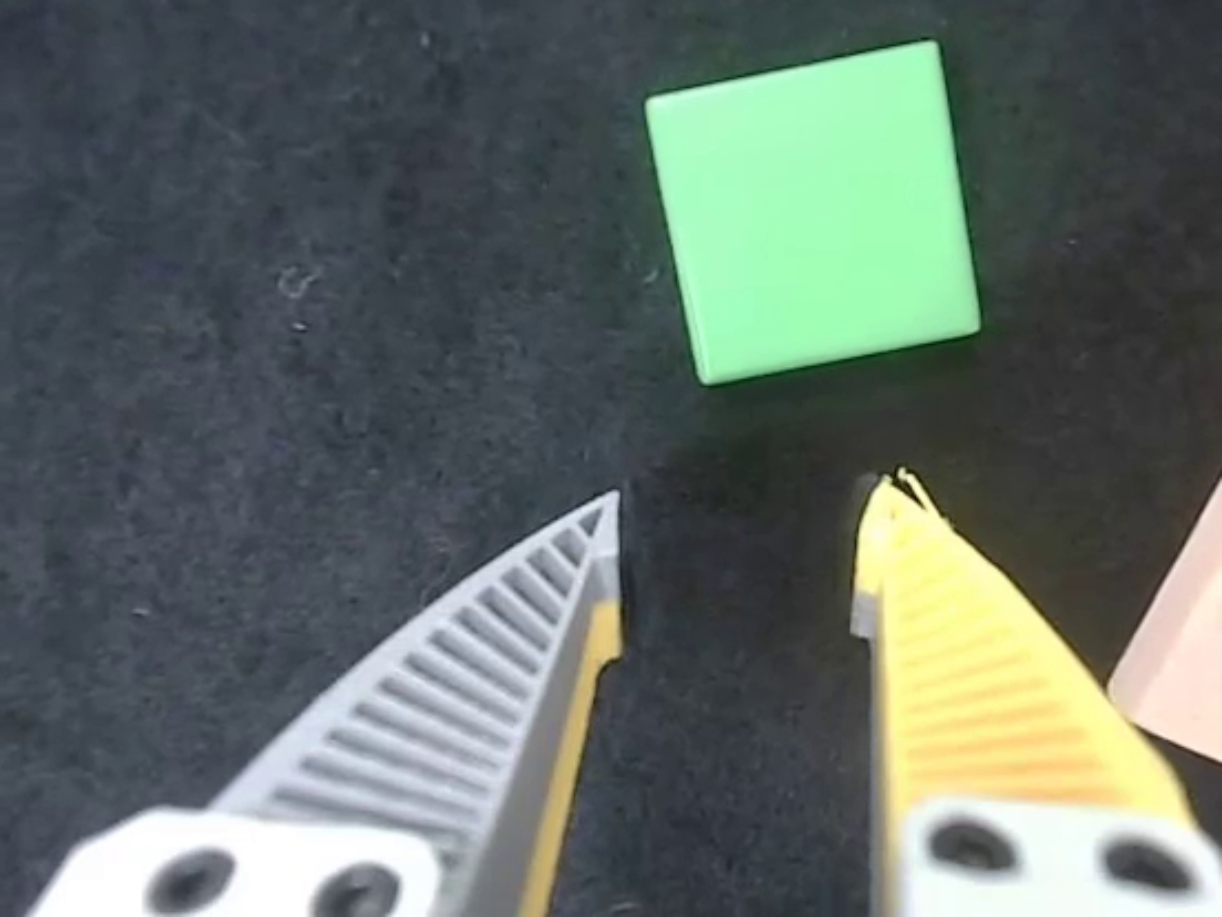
### I'm wondering whether the green square at pixel (x=813, y=207) is less wide than 2cm. Write 1 for yes and 0 for no.
0

